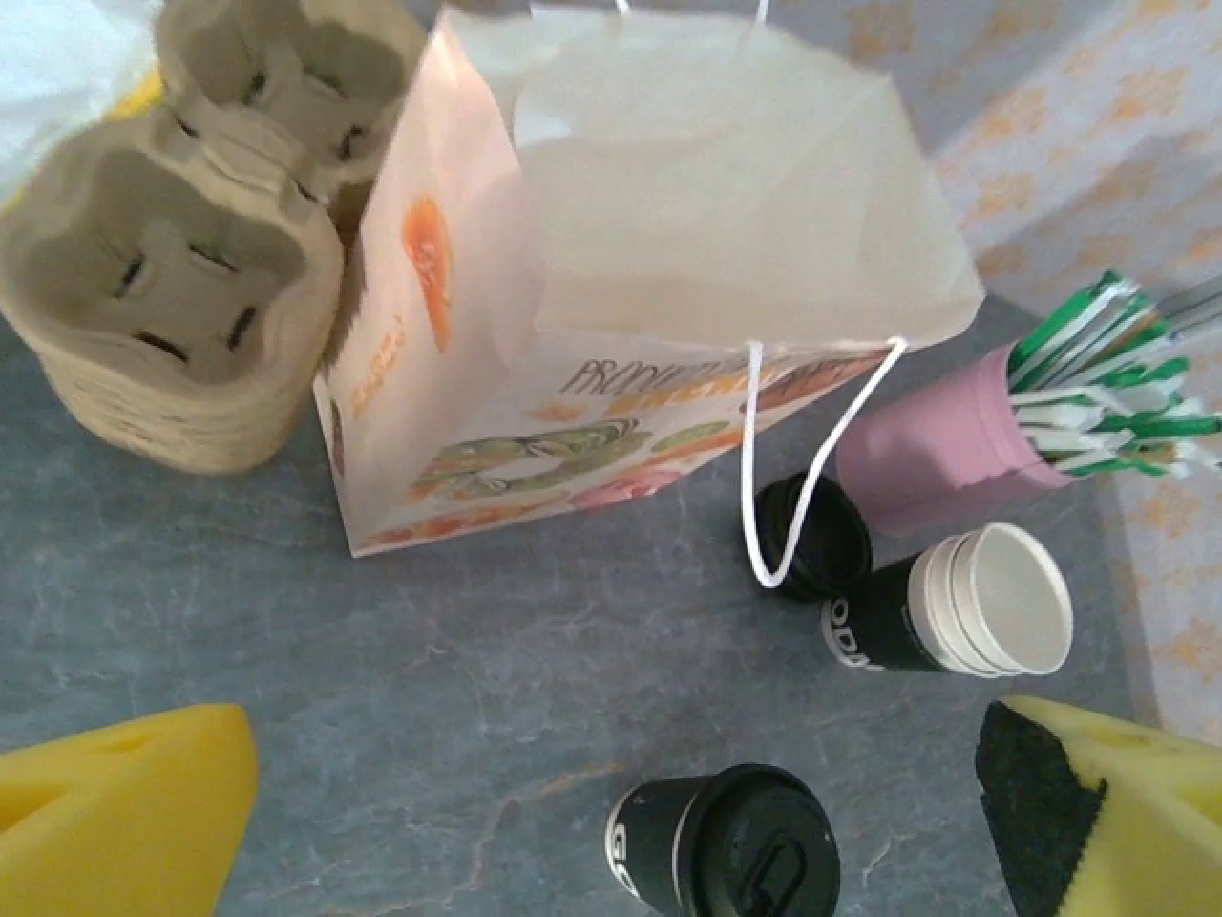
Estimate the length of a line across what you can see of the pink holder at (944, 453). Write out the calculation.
Physical size ≈ 9.7 cm
Edges: (916, 391), (972, 513)
Apparent size = √((972 − 916)² + (513 − 391)²) = 134 px
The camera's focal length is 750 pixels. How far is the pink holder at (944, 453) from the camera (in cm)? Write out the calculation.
Distance from the camera = focal length × physical size / apparent size = 750 × 9.7 / 134 = 54.3 cm
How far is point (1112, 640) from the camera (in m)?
0.71
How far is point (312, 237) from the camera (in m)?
0.30
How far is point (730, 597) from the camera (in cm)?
52.6
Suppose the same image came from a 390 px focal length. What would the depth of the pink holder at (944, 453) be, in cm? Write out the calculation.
Distance from the camera = focal length × physical size / apparent size = 390 × 9.7 / 134 = 28.2 cm
